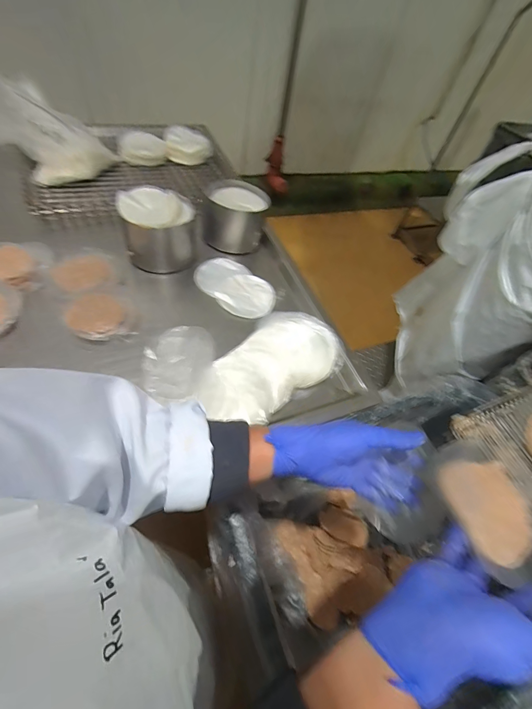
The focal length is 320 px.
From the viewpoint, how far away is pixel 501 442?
0.338 m

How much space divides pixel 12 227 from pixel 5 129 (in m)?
0.221

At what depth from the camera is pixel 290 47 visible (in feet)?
6.313

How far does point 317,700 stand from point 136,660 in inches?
5.01

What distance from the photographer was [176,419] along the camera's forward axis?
0.309 metres

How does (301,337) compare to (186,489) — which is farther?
(301,337)

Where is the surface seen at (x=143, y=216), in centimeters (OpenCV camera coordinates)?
(-23.5, -26.5, 60.6)

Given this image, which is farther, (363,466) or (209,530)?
(209,530)

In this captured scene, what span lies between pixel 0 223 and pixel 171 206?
508 mm

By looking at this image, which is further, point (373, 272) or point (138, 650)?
point (373, 272)

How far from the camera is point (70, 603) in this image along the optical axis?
6.60 inches

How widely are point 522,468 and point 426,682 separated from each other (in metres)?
0.223

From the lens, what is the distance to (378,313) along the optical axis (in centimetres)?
204.3

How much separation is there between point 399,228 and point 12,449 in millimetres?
2724

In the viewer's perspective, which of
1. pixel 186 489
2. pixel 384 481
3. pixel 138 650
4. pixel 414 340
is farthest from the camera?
pixel 414 340

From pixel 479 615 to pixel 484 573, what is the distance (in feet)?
0.233

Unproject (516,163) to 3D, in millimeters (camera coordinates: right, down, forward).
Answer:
(553, -423, 698)

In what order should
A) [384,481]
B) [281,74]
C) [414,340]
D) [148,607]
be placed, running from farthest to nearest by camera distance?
[281,74] > [414,340] > [384,481] > [148,607]

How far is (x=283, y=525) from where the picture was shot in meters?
0.615

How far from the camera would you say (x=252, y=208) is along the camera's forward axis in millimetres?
674

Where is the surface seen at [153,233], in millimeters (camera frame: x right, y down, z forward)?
(-211, -227, 594)

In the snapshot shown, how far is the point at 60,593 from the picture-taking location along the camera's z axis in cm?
16.8

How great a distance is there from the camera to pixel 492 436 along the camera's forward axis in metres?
0.340
